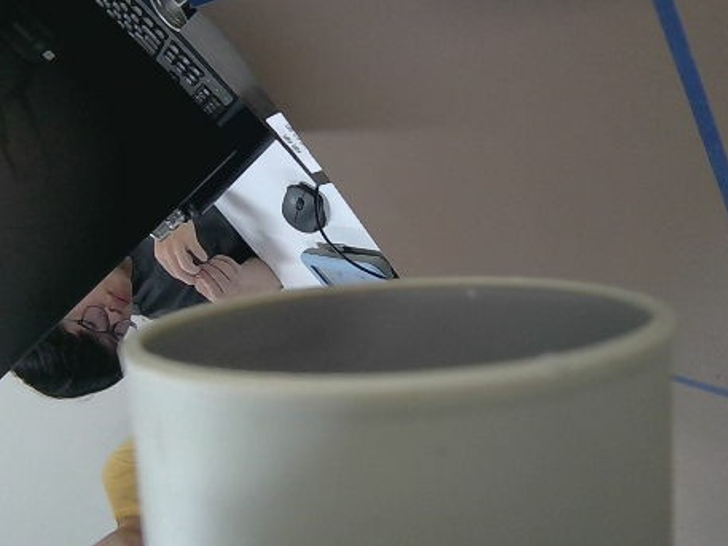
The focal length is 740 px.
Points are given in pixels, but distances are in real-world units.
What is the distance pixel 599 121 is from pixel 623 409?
357 millimetres

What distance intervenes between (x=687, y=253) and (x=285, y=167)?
2.211 ft

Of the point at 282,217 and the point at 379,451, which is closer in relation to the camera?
the point at 379,451

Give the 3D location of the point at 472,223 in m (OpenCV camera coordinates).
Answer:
(0.091, -0.041, 0.618)

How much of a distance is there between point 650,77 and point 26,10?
0.555 meters

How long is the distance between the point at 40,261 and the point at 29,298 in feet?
0.108

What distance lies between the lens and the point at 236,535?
9.7 cm

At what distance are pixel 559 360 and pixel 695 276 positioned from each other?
431 mm

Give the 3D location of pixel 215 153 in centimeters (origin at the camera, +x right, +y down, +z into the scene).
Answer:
(-14.6, -11.8, 71.9)

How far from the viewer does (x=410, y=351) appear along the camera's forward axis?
17.4 cm

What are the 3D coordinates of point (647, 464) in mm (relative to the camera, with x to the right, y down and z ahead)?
(43, 29, 113)

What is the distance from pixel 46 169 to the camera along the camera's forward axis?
2.119 ft

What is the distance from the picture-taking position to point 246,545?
0.097m

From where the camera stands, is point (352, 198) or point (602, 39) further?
point (352, 198)

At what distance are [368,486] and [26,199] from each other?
0.626 m

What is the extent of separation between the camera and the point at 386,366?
0.175 meters

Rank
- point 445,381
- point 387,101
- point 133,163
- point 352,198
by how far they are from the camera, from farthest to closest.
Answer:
1. point 352,198
2. point 133,163
3. point 387,101
4. point 445,381

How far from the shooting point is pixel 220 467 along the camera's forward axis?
0.318 feet

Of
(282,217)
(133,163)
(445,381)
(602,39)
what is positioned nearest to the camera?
(445,381)

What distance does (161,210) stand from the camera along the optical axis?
689mm

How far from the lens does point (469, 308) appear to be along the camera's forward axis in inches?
6.81

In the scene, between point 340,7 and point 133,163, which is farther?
point 133,163

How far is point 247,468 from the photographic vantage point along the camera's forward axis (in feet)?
0.311
